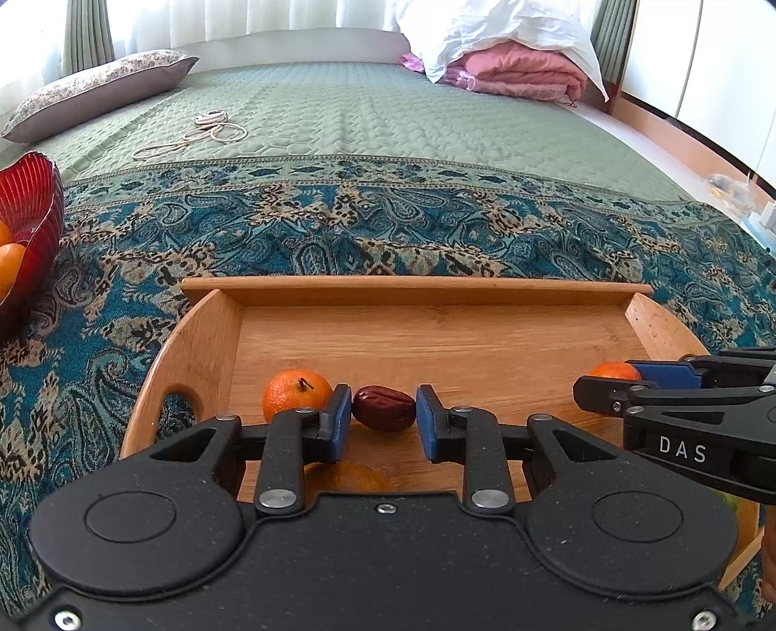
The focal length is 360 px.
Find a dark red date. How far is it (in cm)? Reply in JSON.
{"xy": [383, 408], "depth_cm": 15.6}
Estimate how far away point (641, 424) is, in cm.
10.6
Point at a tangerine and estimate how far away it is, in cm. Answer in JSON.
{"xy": [297, 392], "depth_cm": 15.5}
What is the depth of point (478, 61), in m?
0.92
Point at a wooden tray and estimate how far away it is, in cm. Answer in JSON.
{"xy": [437, 287], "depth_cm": 23.4}
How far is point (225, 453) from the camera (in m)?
0.08
